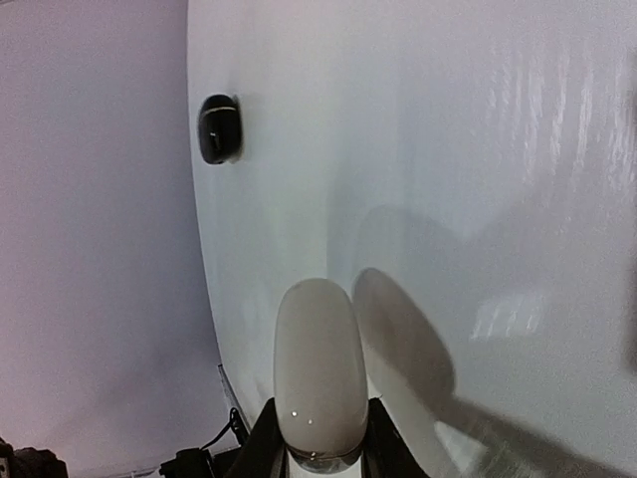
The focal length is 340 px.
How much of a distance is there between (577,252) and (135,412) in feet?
2.556

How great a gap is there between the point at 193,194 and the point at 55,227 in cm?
24.1

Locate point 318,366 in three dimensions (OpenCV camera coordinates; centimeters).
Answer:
(0.0, 2.8, 7.0)

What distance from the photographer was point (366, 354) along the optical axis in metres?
0.120

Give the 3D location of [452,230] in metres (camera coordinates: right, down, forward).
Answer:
(0.031, -0.002, 0.076)

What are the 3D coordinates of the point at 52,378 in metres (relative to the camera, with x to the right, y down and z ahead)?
(-0.514, 0.271, 0.471)

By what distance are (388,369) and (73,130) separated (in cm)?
53.1

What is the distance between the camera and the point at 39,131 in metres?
0.372

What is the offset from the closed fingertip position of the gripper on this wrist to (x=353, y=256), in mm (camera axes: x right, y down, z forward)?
(10, -46, 23)

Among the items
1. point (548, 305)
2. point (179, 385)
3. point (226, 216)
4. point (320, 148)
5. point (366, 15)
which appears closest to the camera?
point (548, 305)

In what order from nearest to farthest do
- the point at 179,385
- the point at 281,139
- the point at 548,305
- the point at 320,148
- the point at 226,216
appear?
the point at 548,305 < the point at 320,148 < the point at 281,139 < the point at 226,216 < the point at 179,385

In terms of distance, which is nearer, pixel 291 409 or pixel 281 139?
pixel 291 409

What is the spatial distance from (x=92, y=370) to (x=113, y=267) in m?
0.226

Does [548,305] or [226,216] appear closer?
[548,305]

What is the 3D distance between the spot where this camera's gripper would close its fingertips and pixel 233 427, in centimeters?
57.8

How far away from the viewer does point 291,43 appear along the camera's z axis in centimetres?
12.9

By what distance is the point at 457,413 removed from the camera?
0.081 m

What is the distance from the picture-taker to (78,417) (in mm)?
516

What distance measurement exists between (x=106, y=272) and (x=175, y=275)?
4.86 inches

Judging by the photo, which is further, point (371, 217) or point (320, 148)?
point (320, 148)

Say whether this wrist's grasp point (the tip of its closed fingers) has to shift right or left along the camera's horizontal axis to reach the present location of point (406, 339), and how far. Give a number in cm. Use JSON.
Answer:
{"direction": "right", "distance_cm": 2.5}

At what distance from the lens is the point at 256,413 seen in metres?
0.371

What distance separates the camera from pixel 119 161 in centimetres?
45.1

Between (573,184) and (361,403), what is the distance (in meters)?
0.061

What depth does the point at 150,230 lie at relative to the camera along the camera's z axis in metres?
0.505

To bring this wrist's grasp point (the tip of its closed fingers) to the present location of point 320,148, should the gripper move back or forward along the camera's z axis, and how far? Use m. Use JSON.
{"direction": "forward", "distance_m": 0.030}

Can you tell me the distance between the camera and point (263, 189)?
0.615 ft
